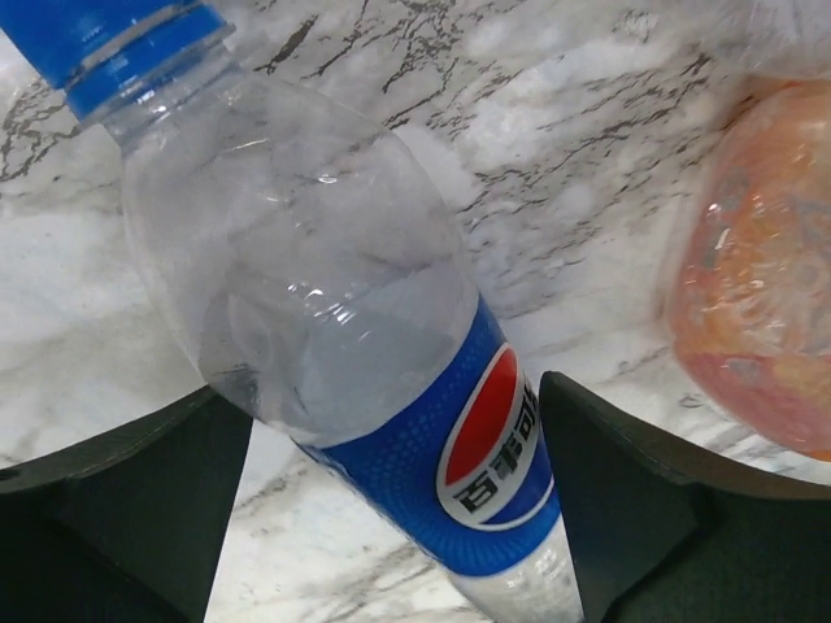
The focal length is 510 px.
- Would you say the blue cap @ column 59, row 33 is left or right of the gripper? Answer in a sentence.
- I'm going with left.
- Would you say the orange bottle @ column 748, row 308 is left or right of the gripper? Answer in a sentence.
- I'm going with right.
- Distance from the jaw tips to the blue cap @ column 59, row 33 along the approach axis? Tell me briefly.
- About 0.5 cm.
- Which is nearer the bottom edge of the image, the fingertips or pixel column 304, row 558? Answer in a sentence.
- Pixel column 304, row 558 is closer to the bottom edge than the fingertips.
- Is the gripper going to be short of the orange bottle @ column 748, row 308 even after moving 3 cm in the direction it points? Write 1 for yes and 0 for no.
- 0
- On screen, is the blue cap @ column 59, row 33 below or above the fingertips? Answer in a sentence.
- In the photo, the blue cap @ column 59, row 33 is above the fingertips.
